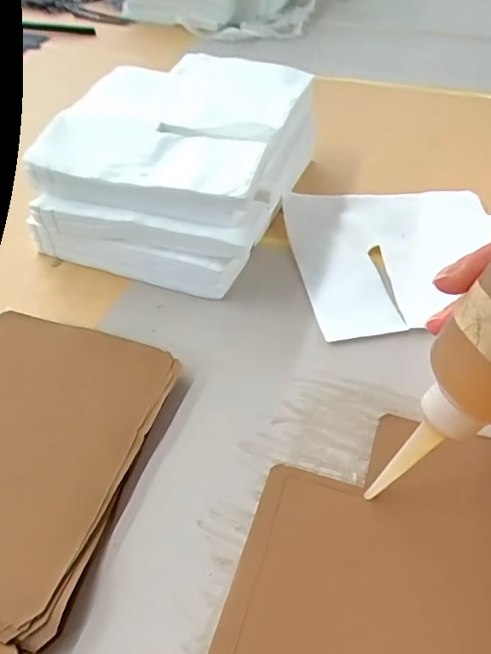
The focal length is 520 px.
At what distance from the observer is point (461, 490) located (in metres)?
0.284

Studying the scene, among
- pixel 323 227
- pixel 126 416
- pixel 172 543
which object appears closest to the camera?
pixel 172 543

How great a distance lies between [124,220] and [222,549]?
23.6 cm

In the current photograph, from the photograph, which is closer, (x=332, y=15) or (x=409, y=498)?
(x=409, y=498)

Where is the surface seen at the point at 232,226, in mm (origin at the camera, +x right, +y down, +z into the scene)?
(-10, -73, 375)

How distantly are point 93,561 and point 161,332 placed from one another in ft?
0.531

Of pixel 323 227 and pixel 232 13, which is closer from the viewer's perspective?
pixel 323 227

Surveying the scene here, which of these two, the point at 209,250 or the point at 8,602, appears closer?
the point at 8,602

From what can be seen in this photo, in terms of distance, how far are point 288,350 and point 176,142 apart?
6.96 inches

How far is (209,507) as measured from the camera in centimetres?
28.7

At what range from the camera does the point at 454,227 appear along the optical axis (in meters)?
0.442

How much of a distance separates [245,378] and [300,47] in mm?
649

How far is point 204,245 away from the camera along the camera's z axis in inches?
14.56

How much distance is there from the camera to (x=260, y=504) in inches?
11.33

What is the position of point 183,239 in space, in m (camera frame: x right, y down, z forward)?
(-0.045, -0.063, 0.373)

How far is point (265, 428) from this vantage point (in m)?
0.321

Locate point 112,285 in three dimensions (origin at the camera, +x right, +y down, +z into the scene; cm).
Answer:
(-10.6, -3.3, 41.3)

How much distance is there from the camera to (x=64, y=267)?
43.0 centimetres

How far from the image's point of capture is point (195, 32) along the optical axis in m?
0.787

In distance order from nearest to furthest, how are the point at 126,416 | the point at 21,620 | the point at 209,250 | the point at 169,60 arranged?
the point at 21,620 → the point at 126,416 → the point at 209,250 → the point at 169,60

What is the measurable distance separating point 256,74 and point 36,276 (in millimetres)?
277

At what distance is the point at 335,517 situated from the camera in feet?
0.924

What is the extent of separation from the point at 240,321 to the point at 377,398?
11.4cm
